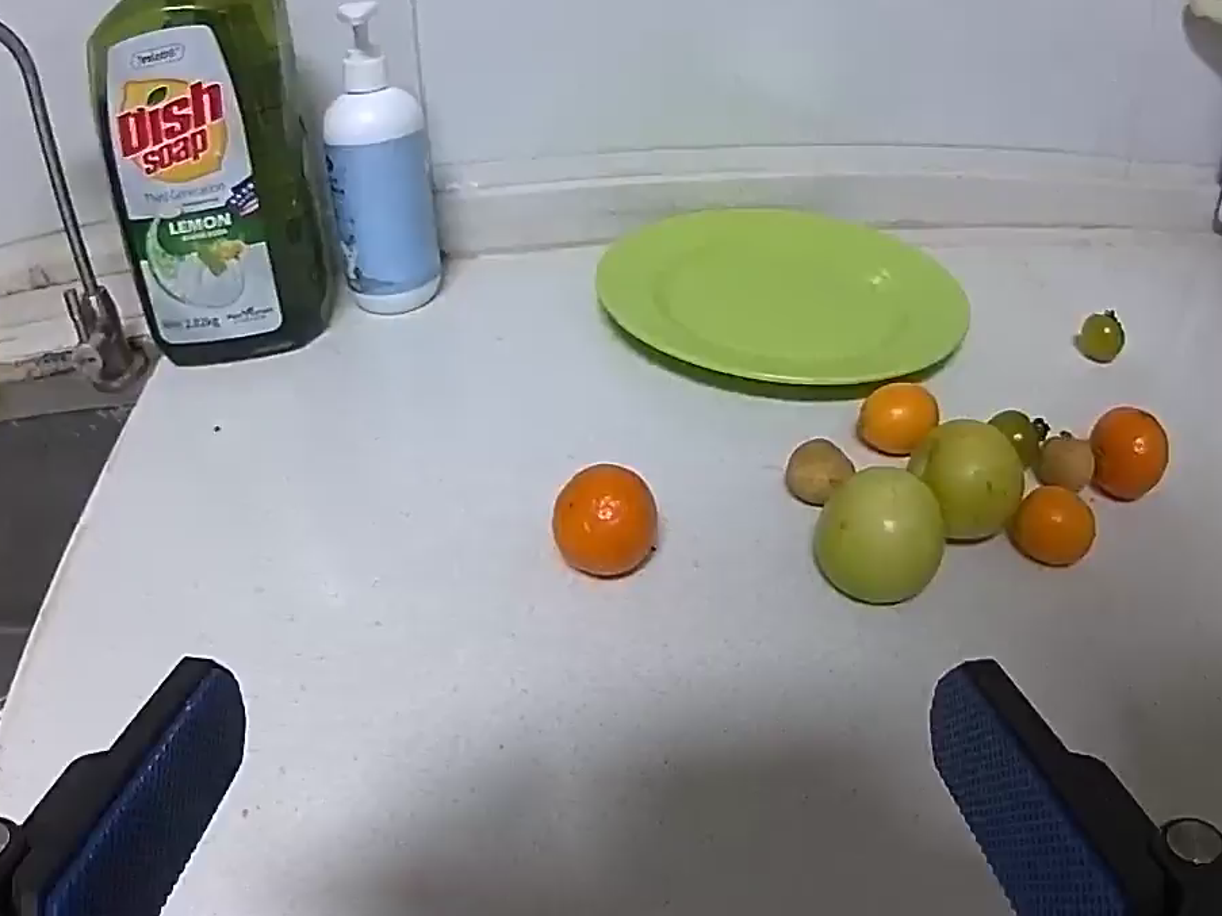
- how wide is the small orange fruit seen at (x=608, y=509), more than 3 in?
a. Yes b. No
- b
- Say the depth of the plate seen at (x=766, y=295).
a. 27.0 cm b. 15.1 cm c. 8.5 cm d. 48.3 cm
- d
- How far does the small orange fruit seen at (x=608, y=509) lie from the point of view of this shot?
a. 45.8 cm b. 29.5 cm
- b
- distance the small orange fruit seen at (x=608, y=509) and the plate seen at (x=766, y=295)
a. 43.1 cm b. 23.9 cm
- b
